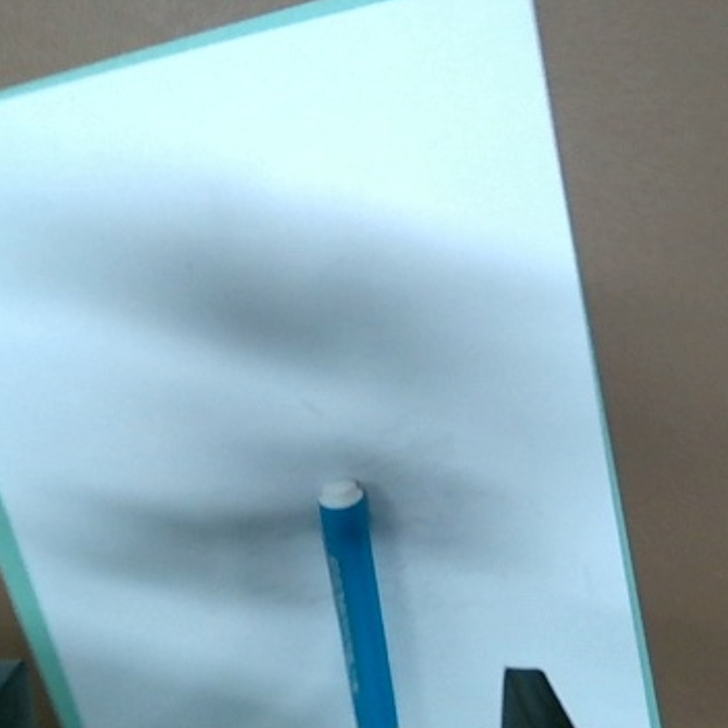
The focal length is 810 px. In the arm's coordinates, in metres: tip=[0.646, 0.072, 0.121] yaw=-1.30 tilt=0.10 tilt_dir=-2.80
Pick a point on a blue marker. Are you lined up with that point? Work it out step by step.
Blue marker: pixel (359, 641)
Where the gripper would land: (289, 491)
Offset right in the picture ≈ 0.025 m
Offset up in the picture ≈ -0.054 m
Picture right, in the arm's axes = (cos(yaw), sin(yaw)) = (cos(-1.30), sin(-1.30)) = (0.267, -0.964)
Picture up, in the arm's axes = (-sin(yaw), cos(yaw)) = (0.964, 0.267)
Move = offset right * picture right + offset up * picture up = 0.025 * (0.267, -0.964) + (-0.054) * (0.964, 0.267) = (-0.045, -0.039) m
Goal = tip + move = (0.646, 0.072) + (-0.045, -0.039) = (0.601, 0.033) m
Length of the move = sqrt((-0.045)^2 + (-0.039)^2) = 0.060 m
Lined up (within 0.02 m)? 0.060 >= 0.02, so no
